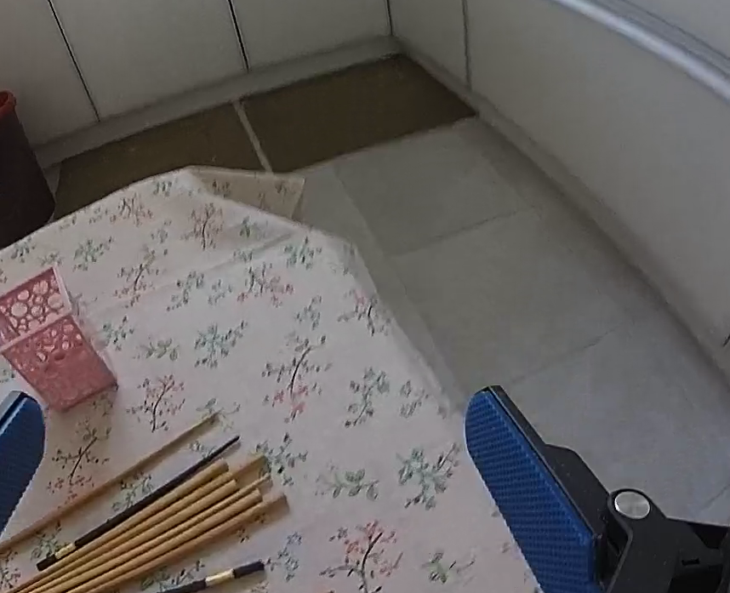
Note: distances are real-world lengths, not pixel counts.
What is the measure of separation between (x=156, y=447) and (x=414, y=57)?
4.003 feet

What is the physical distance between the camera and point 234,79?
4.025 ft

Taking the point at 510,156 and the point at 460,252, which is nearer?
the point at 460,252

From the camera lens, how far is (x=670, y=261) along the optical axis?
666mm

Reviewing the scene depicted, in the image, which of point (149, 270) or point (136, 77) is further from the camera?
point (136, 77)

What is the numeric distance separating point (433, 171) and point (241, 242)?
22.73 inches

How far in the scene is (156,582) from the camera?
0.315 m

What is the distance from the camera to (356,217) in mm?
947

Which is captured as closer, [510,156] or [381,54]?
[510,156]

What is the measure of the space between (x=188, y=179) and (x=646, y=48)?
24.13 inches

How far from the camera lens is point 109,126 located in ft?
3.860

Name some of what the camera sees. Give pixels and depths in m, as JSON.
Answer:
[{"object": "pale tiled floor", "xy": [504, 268], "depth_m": 0.840}, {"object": "pink square perforated utensil holder", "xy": [53, 348], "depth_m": 0.368}]

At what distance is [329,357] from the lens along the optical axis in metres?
0.438

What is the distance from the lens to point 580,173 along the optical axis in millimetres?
813

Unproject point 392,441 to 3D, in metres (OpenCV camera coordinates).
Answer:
(0.023, 0.108, 0.384)

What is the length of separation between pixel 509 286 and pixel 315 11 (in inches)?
33.39

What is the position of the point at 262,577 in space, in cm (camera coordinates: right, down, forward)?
(-6.1, 19.5, 32.0)

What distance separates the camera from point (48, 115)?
107.5 cm
